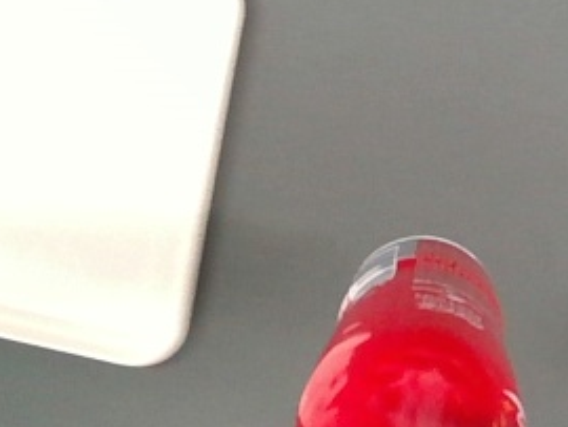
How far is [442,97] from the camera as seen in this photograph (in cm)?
49.6

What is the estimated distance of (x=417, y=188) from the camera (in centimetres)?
51.0

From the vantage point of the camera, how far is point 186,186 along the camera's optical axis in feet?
1.750

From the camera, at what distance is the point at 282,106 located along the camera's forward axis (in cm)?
51.6

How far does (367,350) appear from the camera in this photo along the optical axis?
178 millimetres

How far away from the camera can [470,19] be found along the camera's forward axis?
1.589ft

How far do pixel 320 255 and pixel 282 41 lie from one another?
13.7 cm

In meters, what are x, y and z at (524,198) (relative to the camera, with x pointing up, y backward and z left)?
(0.010, -0.499, -0.152)

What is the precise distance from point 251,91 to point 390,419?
1.256ft

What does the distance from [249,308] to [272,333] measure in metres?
0.023

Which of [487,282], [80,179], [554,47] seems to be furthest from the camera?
[80,179]

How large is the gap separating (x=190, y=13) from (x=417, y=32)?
138 millimetres

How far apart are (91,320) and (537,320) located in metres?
0.293

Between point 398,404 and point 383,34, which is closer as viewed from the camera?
point 398,404

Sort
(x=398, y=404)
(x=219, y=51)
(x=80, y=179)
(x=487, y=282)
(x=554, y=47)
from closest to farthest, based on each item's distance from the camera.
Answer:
(x=398, y=404), (x=487, y=282), (x=554, y=47), (x=219, y=51), (x=80, y=179)

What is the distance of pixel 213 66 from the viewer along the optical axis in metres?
0.515

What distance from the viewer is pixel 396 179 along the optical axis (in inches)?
20.15

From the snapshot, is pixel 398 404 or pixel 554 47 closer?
pixel 398 404

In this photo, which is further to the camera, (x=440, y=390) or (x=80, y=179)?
(x=80, y=179)

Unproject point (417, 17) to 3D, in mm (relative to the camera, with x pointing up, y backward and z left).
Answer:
(119, -490, -81)

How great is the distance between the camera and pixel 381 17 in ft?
1.620

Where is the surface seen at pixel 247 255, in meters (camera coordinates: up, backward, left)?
(-0.027, -0.540, 0.022)

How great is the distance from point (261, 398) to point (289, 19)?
0.818 feet
